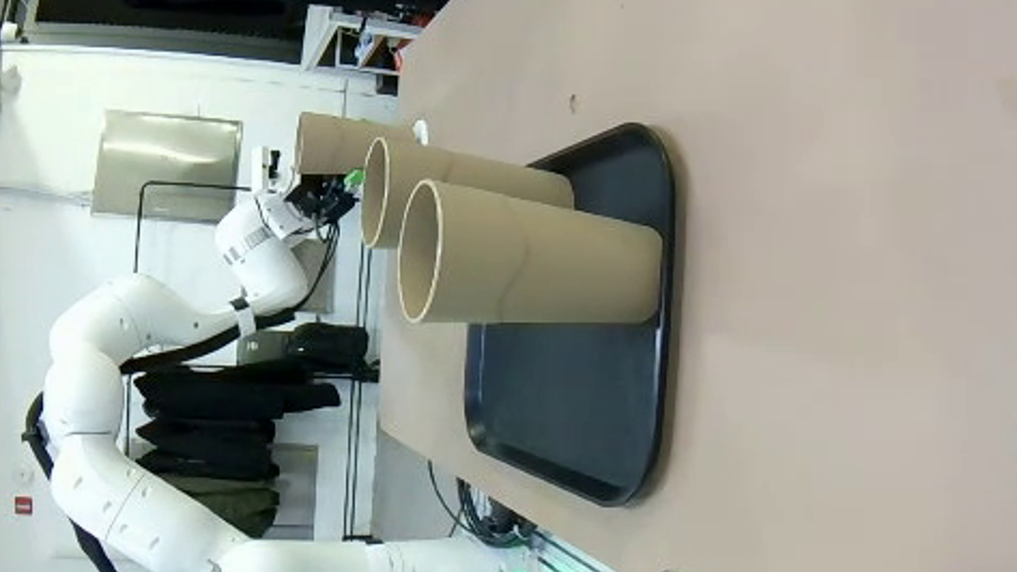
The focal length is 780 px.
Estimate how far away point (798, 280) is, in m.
0.367
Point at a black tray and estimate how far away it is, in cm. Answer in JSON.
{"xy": [562, 396], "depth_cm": 61.6}
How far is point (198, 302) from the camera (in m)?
4.102
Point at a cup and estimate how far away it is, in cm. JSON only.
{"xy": [486, 256], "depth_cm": 43.2}
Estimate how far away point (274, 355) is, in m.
4.124
